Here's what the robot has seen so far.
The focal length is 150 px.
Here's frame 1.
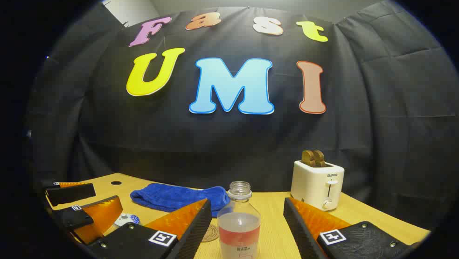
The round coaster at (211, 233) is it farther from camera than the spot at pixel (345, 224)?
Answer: Yes
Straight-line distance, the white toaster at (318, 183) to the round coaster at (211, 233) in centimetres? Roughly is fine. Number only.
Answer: 28
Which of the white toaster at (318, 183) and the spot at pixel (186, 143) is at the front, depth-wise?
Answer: white toaster at (318, 183)
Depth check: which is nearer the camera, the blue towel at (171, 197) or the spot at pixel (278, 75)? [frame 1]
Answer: blue towel at (171, 197)
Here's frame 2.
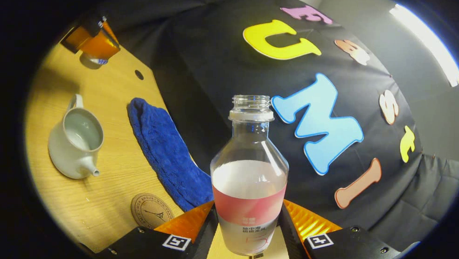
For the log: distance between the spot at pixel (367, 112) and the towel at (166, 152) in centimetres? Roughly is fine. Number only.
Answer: 69
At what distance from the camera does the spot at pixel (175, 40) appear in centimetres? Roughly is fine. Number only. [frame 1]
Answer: 62
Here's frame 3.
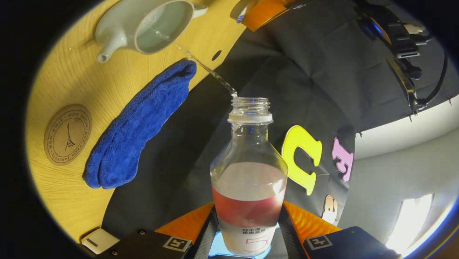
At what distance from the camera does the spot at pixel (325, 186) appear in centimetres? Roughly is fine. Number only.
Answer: 61
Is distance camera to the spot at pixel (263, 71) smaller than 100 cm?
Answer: Yes
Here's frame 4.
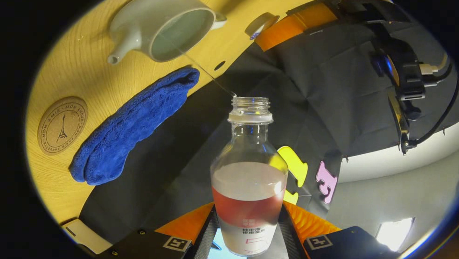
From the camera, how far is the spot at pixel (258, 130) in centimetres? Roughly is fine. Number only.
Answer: 9
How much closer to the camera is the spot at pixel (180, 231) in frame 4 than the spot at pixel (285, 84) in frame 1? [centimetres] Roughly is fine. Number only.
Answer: 46
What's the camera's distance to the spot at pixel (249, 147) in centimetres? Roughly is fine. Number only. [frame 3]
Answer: 10
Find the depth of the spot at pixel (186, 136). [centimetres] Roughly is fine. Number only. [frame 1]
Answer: 55
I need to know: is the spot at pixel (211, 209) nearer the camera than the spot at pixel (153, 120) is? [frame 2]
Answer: Yes
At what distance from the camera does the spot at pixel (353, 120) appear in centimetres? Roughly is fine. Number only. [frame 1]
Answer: 49
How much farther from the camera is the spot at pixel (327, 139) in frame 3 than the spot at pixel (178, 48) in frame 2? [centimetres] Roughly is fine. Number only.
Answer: 18
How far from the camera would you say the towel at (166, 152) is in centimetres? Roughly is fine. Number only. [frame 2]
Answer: 31
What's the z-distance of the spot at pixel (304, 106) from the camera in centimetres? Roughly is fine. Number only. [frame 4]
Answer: 75
